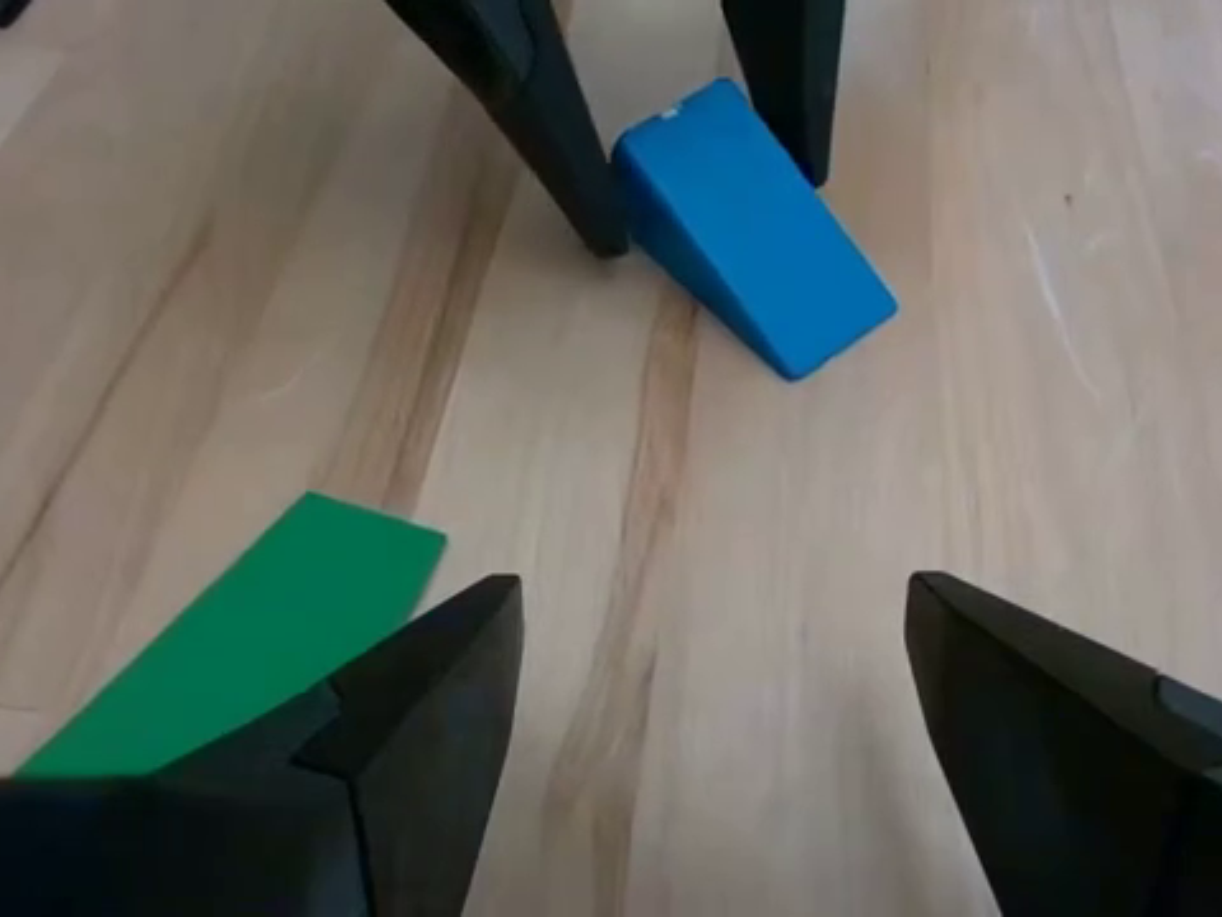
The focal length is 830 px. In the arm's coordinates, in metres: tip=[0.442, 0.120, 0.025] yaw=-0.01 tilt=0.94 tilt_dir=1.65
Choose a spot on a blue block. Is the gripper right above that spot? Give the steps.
Blue block: pixel (737, 227)
Where the gripper would land: (721, 668)
Offset right in the picture: about 0.007 m
Offset up in the picture: about 0.078 m
Picture right, in the arm's axes = (cos(yaw), sin(yaw)) = (cos(-0.01), sin(-0.01)) = (1.000, -0.010)
Picture up, in the arm's axes = (-sin(yaw), cos(yaw)) = (0.010, 1.000)
Move = offset right * picture right + offset up * picture up = 0.007 * (1.000, -0.010) + 0.078 * (0.010, 1.000) = (0.008, 0.078) m
Target = tip + move = (0.442, 0.120) + (0.008, 0.078) = (0.450, 0.198) m
Distance to move = sqrt(0.008^2 + 0.078^2) = 0.078 m
Lined up (within 0.02 m)? 0.078 >= 0.02, so no
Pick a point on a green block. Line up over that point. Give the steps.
Green block: pixel (322, 587)
Where the gripper would land: (721, 668)
Offset right in the picture: about -0.065 m
Offset up in the picture: about 0.012 m
Picture right, in the arm's axes = (cos(yaw), sin(yaw)) = (cos(-0.01), sin(-0.01)) = (1.000, -0.010)
Picture up, in the arm's axes = (-sin(yaw), cos(yaw)) = (0.010, 1.000)
Move = offset right * picture right + offset up * picture up = -0.065 * (1.000, -0.010) + 0.012 * (0.010, 1.000) = (-0.065, 0.013) m
Target = tip + move = (0.442, 0.120) + (-0.065, 0.013) = (0.377, 0.133) m
Distance to move = sqrt((-0.065)^2 + 0.013^2) = 0.066 m
Lined up to begin with (within 0.02 m)? 0.066 >= 0.02, so no
